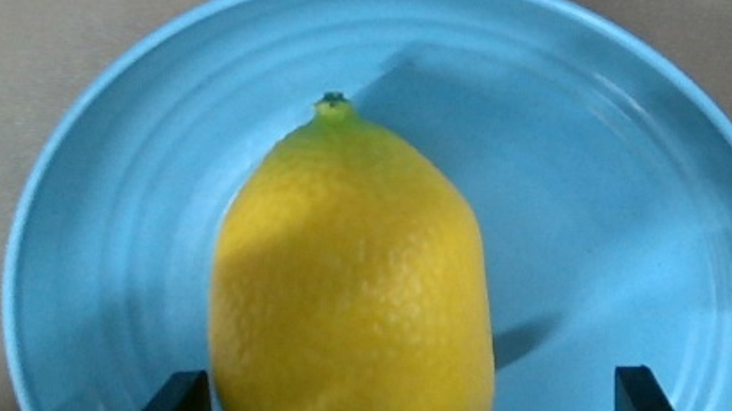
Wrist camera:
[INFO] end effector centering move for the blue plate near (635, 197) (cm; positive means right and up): (+5.5, +4.1)
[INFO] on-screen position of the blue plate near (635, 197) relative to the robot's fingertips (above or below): above
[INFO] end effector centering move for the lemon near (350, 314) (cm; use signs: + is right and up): (-0.9, +3.1)
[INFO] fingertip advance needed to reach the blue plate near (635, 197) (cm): 1.2
